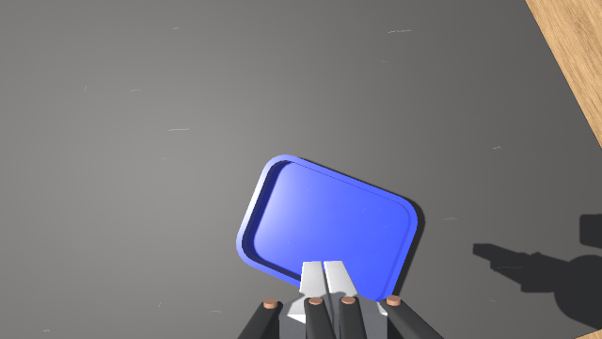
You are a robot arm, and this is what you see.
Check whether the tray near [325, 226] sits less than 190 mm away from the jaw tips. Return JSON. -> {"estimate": false}
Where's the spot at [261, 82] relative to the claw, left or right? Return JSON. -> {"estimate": "left"}
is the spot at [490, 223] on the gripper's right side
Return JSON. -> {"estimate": true}
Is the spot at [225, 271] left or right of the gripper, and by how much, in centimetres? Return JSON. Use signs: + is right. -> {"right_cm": -11}
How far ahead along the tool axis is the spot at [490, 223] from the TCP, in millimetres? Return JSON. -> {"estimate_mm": 266}
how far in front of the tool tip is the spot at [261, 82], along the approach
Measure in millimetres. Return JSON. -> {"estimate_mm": 334}
